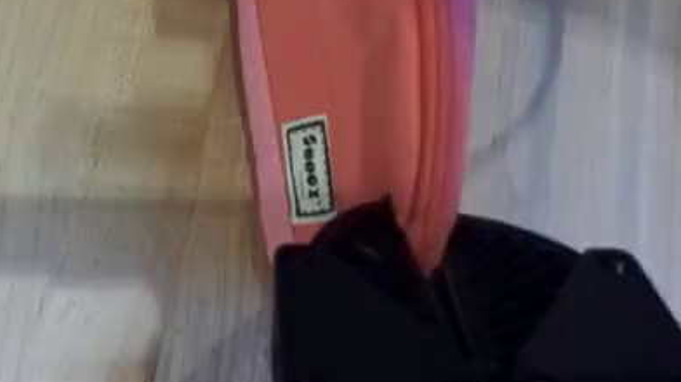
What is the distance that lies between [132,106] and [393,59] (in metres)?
0.12

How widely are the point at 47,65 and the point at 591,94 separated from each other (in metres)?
0.25

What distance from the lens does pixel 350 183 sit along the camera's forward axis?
0.20 metres

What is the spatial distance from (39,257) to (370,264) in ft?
0.45

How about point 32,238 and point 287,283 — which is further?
point 32,238

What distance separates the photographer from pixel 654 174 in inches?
12.84

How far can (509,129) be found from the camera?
30.5 cm

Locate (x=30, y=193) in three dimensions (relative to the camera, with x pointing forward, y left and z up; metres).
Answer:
(0.234, 0.120, -0.001)

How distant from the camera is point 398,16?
18.8 centimetres

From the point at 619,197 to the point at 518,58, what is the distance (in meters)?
0.08

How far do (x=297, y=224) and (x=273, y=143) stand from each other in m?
0.03

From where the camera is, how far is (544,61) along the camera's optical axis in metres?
0.32

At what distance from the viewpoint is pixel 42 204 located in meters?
0.23

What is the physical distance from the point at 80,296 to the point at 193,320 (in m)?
0.04

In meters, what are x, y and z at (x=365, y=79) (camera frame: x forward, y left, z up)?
(0.196, -0.007, 0.034)

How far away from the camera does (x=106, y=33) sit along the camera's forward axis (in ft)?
0.83

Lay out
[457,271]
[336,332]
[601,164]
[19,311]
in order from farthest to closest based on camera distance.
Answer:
[601,164], [19,311], [457,271], [336,332]

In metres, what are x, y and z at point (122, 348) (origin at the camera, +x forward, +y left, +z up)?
(0.236, 0.084, -0.061)

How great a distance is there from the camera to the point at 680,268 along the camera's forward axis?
32.2 cm

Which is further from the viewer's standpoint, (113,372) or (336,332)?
(113,372)

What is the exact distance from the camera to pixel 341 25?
20.0cm

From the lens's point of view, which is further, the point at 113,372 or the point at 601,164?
the point at 601,164

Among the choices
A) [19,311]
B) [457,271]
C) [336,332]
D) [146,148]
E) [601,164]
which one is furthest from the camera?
[601,164]
